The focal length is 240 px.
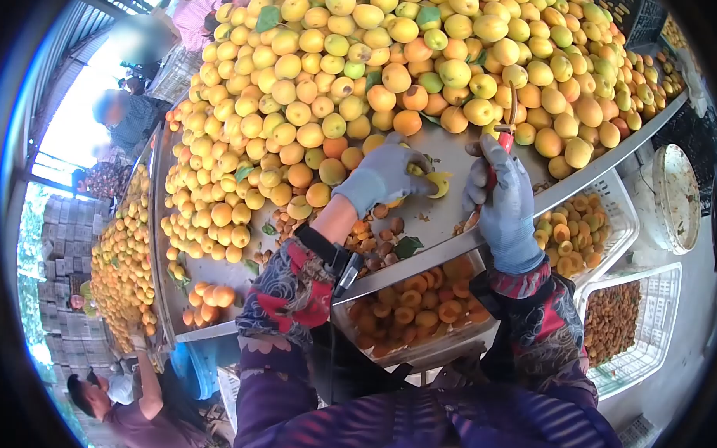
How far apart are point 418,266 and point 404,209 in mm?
116

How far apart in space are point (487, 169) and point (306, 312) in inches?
10.00

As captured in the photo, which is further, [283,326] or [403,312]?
[403,312]

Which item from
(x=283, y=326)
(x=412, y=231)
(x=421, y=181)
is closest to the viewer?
(x=283, y=326)

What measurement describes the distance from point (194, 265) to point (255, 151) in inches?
16.52

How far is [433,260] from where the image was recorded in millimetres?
308

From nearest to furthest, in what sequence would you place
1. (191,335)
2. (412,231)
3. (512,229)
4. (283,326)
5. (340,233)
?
(512,229)
(283,326)
(340,233)
(412,231)
(191,335)

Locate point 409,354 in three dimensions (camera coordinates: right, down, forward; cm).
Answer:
(11.2, 29.4, 47.2)

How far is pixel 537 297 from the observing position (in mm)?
200

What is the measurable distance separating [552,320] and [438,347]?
306mm

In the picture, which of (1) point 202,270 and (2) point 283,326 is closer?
(2) point 283,326

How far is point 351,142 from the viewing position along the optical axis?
1.395 feet

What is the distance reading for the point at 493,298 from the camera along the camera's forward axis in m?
0.257

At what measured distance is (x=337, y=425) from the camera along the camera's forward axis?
0.165 meters

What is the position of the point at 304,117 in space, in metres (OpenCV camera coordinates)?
(-0.097, -0.188, 0.388)

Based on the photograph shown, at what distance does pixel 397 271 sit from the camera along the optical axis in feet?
1.059

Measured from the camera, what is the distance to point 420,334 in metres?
0.500

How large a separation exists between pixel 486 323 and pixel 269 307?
0.438m

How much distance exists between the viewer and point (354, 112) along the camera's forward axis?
377mm

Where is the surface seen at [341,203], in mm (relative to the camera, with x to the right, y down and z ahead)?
(-21, -24, 284)

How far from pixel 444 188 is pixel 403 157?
0.276ft

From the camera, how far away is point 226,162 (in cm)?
45.3
